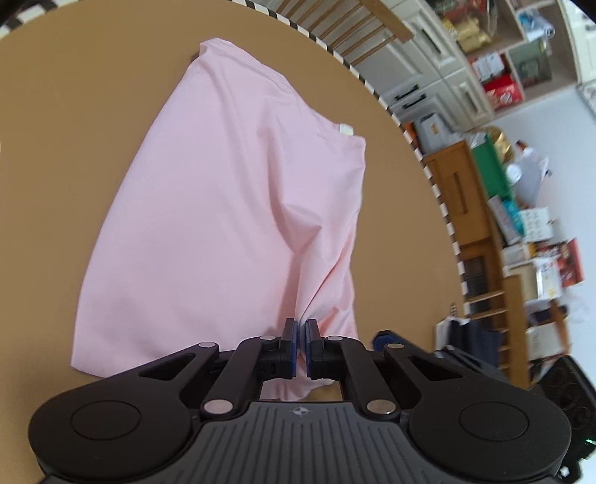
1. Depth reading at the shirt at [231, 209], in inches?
7.2
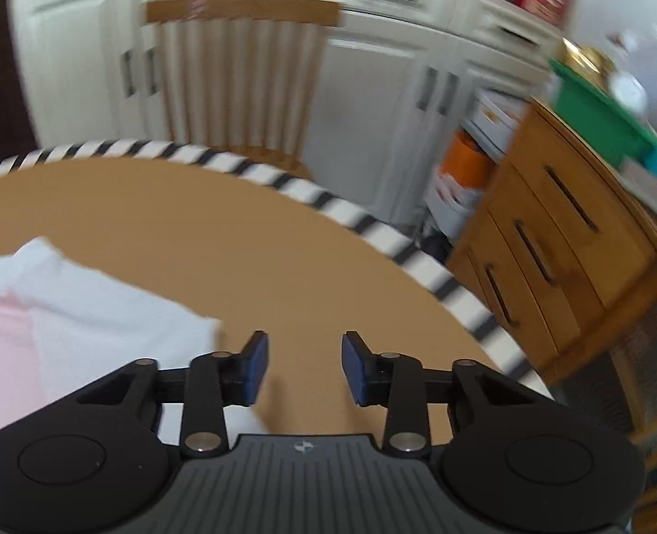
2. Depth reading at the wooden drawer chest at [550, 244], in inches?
21.7
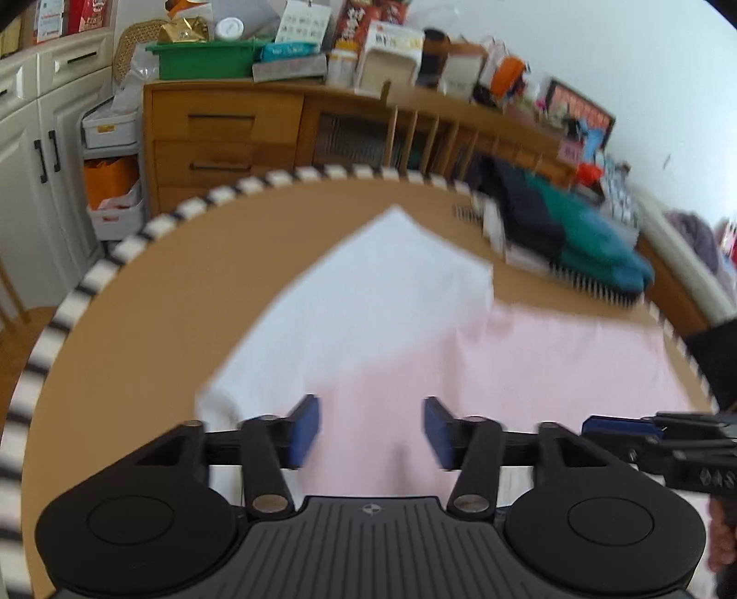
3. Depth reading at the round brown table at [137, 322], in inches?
8.7
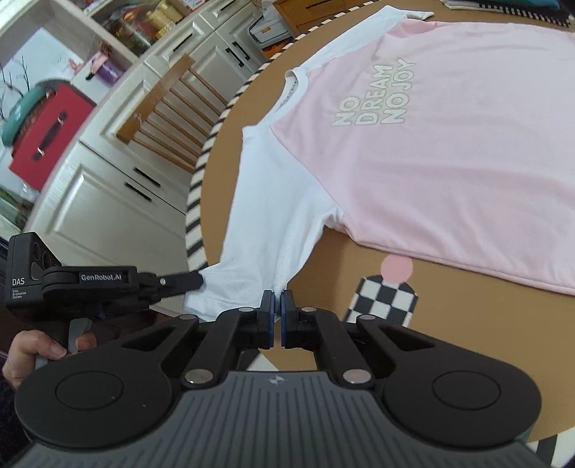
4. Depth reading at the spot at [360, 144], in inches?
11.0
